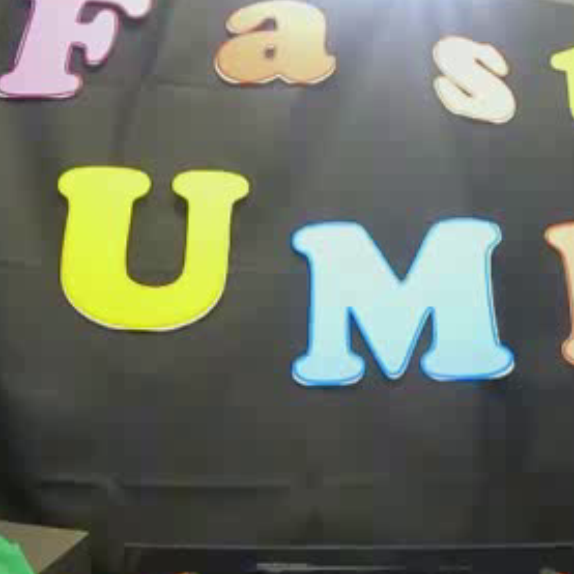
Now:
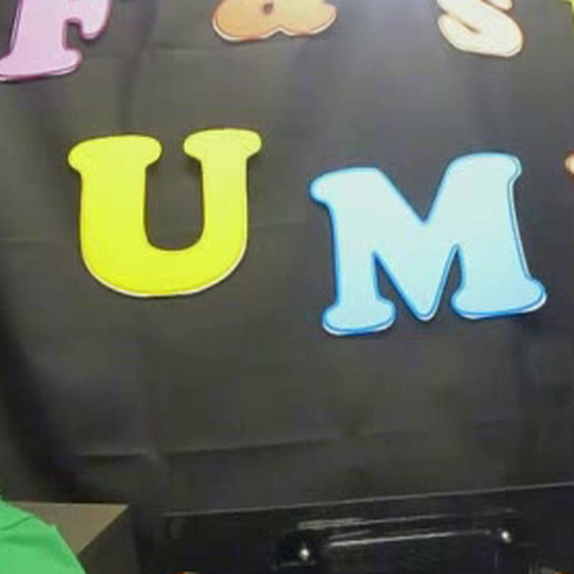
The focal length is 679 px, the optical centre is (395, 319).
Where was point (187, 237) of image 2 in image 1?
[167, 274]
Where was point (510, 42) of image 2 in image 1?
[503, 109]
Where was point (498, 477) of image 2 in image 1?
[449, 535]
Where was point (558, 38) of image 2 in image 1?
[550, 108]
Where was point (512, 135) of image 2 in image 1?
[496, 202]
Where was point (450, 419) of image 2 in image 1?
[407, 475]
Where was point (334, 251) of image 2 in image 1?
[310, 303]
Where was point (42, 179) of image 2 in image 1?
[30, 200]
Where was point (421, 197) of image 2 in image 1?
[400, 257]
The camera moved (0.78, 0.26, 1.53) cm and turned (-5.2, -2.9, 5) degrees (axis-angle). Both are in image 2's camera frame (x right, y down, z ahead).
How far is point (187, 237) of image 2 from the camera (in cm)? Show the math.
Same point in image 1: (167, 274)
Lens distortion: too large to triangulate
Depth by eye ≈ 105.5 cm
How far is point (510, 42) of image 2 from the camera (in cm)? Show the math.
Same point in image 1: (503, 109)
Lens distortion: too large to triangulate
Depth by eye ≈ 118.2 cm
